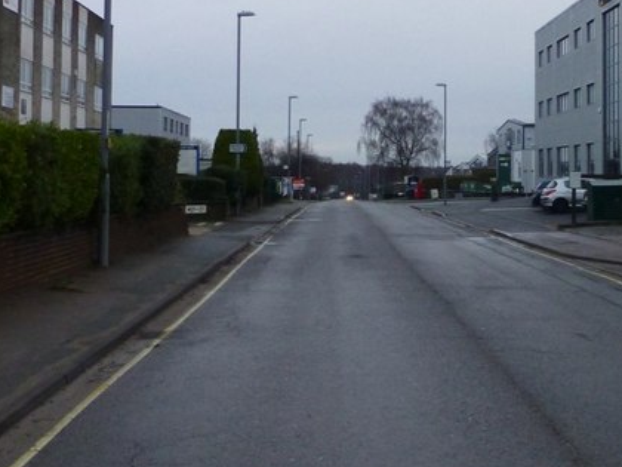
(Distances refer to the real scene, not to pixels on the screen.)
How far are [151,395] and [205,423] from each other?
1.32 metres

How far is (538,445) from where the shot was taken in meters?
7.90

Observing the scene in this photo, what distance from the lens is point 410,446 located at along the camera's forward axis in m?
7.96

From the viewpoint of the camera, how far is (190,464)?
768cm

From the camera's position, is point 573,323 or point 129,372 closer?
point 129,372

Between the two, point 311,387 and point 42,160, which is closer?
point 311,387

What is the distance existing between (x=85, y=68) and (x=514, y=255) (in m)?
43.9

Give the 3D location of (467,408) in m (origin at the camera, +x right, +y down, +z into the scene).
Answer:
(1.18, 1.31, 9.21)

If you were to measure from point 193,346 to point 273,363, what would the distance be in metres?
1.70

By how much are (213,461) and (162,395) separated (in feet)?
8.12

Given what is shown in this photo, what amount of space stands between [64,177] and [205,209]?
23927 millimetres

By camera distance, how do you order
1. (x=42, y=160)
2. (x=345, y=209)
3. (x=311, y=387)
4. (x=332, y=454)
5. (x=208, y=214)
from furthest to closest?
(x=345, y=209) → (x=208, y=214) → (x=42, y=160) → (x=311, y=387) → (x=332, y=454)

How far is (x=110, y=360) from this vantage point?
12.2 m

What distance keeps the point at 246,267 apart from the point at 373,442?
16619 mm

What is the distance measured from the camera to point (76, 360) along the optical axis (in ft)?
37.7

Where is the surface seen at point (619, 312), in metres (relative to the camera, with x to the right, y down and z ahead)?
(3.99, 1.02, 15.60)

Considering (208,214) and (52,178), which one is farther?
(208,214)

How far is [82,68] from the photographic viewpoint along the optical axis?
66487 mm

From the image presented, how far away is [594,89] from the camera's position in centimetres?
6683

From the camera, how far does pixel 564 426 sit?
8.50 meters

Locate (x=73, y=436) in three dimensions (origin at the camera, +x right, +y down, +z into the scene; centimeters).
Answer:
(-159, 136, 865)

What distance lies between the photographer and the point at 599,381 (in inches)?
405

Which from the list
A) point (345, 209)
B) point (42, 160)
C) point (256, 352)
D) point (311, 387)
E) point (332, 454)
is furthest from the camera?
point (345, 209)
